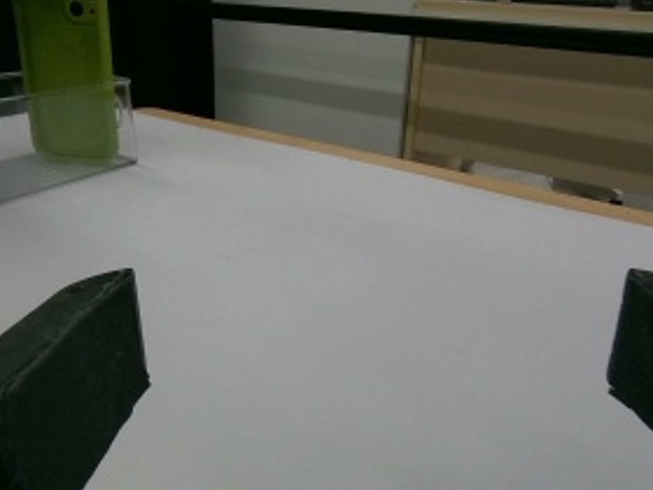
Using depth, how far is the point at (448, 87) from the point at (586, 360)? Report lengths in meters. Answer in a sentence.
In the real scene, the point at (448, 87) and the point at (586, 360) are separated by 1.334 m, point to point.
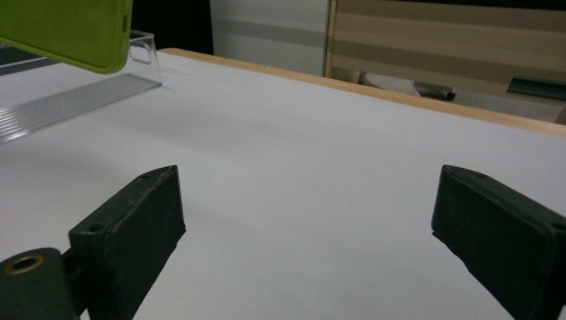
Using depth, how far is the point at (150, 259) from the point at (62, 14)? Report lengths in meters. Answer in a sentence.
In the real scene, the point at (150, 259) and the point at (62, 14) are separated by 0.216 m, point to point.
